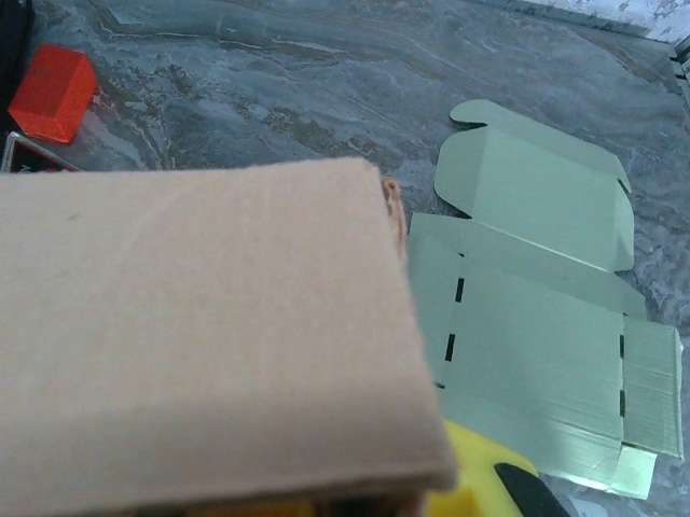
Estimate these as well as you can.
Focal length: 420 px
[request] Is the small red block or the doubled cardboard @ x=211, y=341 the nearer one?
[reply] doubled cardboard
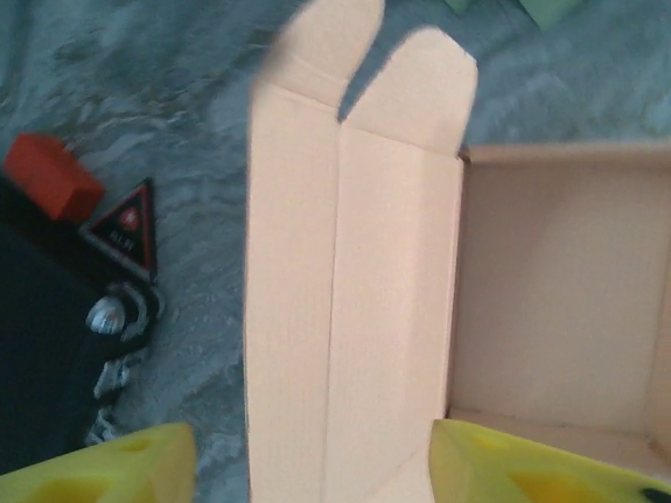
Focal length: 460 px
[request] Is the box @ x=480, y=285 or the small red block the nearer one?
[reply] box
